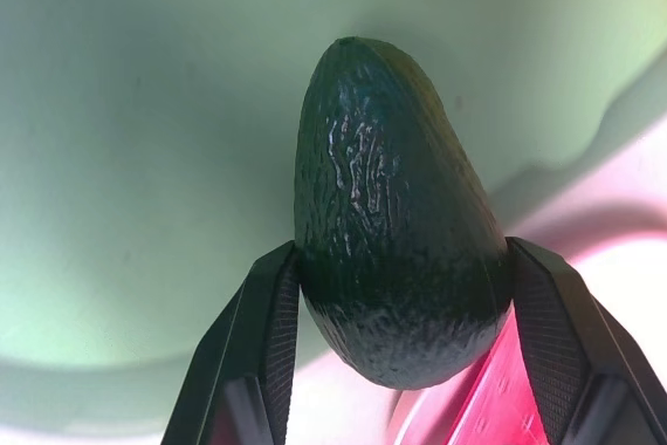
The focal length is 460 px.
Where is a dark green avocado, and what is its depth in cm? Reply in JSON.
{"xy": [404, 268], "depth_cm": 10.2}
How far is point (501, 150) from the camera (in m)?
0.176
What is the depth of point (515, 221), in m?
0.194
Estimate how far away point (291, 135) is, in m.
0.145
